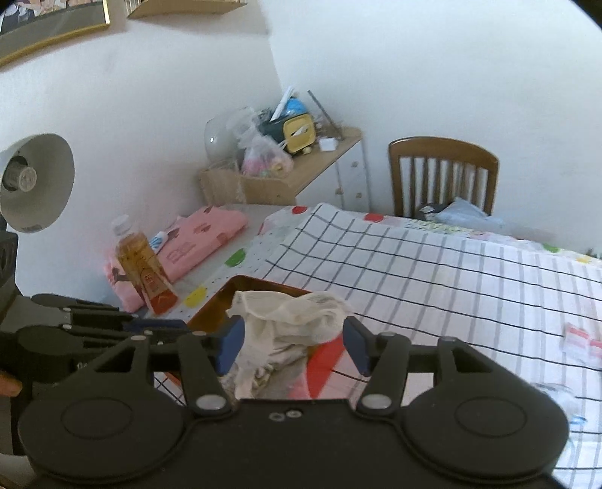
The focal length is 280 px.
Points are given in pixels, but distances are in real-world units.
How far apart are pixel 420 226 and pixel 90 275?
798mm

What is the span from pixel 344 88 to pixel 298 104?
8.11 inches

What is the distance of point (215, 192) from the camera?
0.814 meters

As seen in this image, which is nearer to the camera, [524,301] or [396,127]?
[524,301]

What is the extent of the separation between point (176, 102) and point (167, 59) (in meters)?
0.153

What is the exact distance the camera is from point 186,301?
479mm

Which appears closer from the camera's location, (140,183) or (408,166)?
(140,183)

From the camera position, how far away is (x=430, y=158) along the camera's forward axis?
93.8 centimetres

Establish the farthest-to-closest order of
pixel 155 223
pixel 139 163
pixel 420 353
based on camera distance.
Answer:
pixel 155 223, pixel 139 163, pixel 420 353

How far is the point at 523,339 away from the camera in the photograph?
265 millimetres

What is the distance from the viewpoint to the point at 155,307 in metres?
0.458

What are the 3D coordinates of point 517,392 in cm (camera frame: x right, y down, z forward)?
(5.6, 3.4, 4.7)

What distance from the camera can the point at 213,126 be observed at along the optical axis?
29.43 inches

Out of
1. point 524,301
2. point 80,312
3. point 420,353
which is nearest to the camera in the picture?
point 420,353

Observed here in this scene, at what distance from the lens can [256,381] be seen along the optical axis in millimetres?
267

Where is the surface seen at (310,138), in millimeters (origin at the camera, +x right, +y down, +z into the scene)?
(59, -452, 1009)

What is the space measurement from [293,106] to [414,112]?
1.600 ft

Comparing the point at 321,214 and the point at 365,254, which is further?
the point at 321,214

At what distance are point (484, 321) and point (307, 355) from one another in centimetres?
24.6

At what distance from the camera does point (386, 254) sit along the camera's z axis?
0.469m

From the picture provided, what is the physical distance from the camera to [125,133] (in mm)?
608

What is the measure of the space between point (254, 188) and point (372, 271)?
0.425 metres

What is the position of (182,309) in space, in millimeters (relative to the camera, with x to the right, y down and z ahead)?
(-202, 94, 465)
